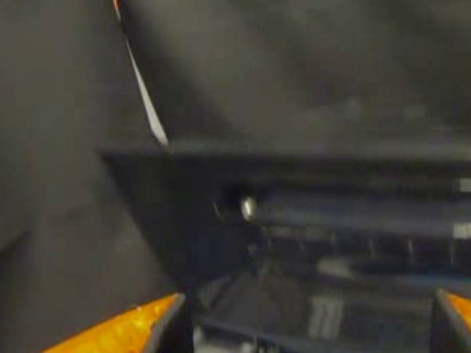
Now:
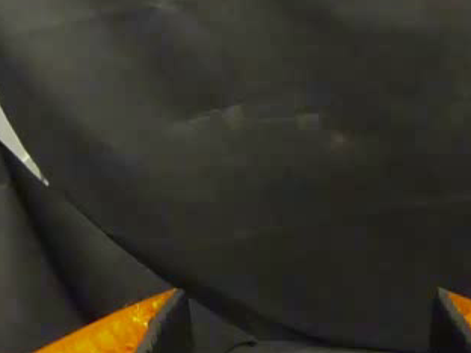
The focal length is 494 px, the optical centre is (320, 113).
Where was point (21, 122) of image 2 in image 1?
[169, 115]
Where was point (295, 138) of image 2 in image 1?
[405, 126]
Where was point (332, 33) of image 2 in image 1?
[433, 35]
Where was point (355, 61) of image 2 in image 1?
[453, 58]
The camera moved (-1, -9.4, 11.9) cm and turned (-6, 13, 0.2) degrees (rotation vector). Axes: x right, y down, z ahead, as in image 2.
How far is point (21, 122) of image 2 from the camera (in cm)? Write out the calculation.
Same point in image 1: (169, 115)
Lens distortion: too large to triangulate
Estimated depth ≈ 58.7 cm
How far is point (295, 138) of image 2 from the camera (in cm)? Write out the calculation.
Same point in image 1: (405, 126)
Lens distortion: small
With the camera's turn undone = (405, 126) rotated by (6, -13, -0.2) degrees = (292, 74)
Disparity in y = 74 − 138 = -64 px
Pixels from centre = 74 − 113 = -39 px
Depth = (focal length × move down − pixels from centre × move ahead) / disparity = (494 × (-9.4) − (-39) × 11.9) / (-64) = (-4643.6 − (-464.1)) / (-64) = -4179.5 / (-64) = 65.3 cm
